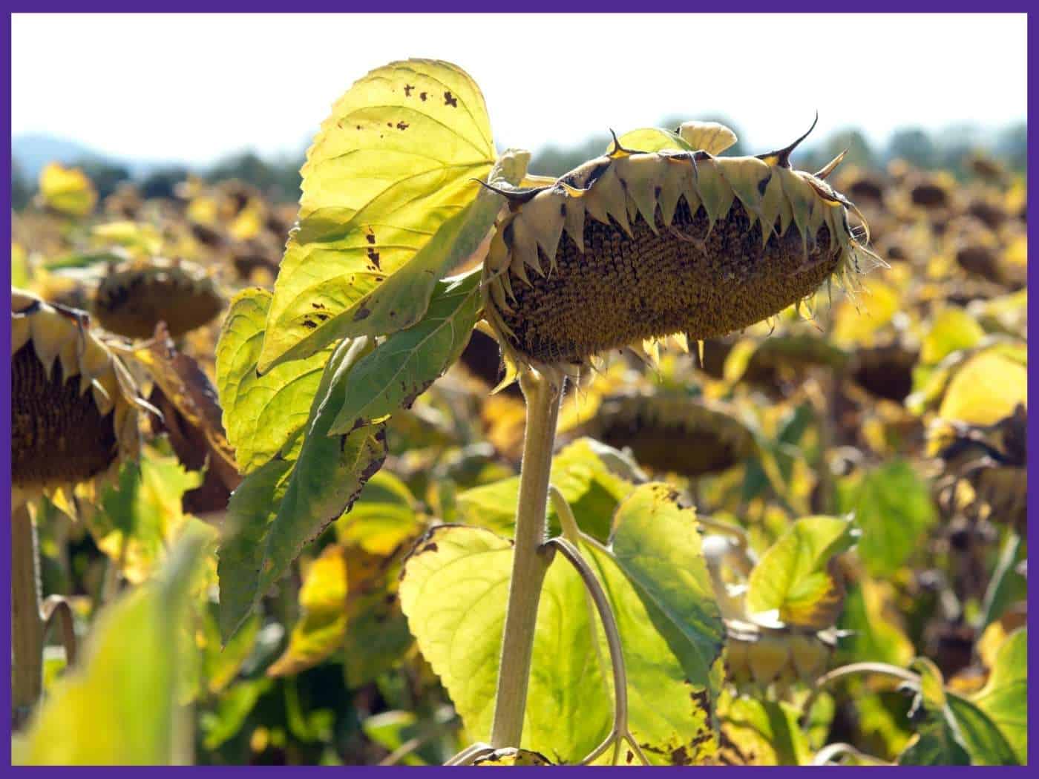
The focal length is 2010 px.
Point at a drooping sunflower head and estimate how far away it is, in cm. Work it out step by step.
Location: (661, 251)
Edge pixels: (483, 288), (854, 210)
Size in the image = √((854 − 483)² + (288 − 210)²) = 379 px
True size ≈ 18.9 cm
Depth = focal length × true size / size in the image = 2010 × 18.9 / 379 = 100.2 cm
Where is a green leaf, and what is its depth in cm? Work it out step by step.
Location: (568, 635)
Edge pixels: (403, 604), (715, 656)
Size in the image = √((715 − 403)² + (656 − 604)²) = 316 px
True size ≈ 19.0 cm
Depth = focal length × true size / size in the image = 2010 × 19.0 / 316 = 120.9 cm
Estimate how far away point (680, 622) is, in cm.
118.6
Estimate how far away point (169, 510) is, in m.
1.62
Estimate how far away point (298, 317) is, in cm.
103.9
